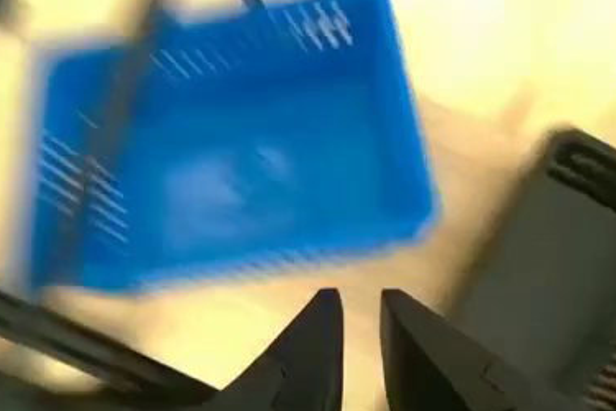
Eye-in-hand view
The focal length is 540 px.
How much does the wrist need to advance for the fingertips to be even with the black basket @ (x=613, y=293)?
15.3cm

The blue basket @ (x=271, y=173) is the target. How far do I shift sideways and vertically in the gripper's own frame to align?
left 3.6cm, then down 2.3cm

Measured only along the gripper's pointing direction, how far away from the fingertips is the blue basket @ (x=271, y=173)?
18.0cm

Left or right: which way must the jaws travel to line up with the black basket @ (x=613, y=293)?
right

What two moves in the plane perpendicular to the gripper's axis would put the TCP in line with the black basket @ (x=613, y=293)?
right 14.5cm, then down 8.1cm

